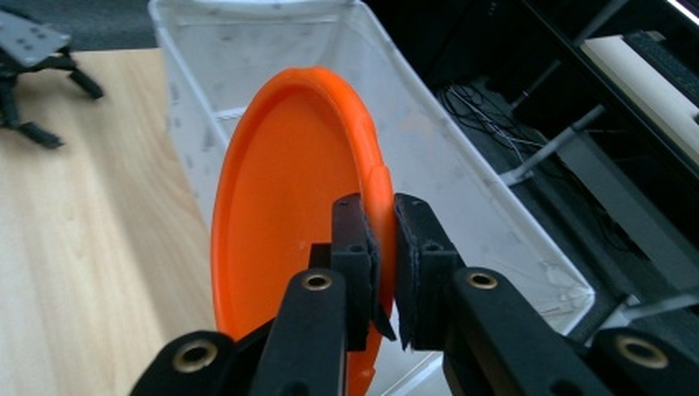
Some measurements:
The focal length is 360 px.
Relative to the camera, the point at (48, 368) sits at a depth of 33 cm.
Relative to the camera, the point at (325, 212) sits at a depth of 18 cm.
Relative to the camera, the point at (211, 319) sits at a depth of 40 cm.
Relative to the camera, the point at (246, 187) sits at a depth of 24 cm.
Relative to the camera, the point at (320, 271) sits at a depth of 8 cm.
Relative to the camera, the point at (40, 296) sits at a depth of 36 cm.
The camera's distance to the point at (333, 23) comes out to 52 cm.
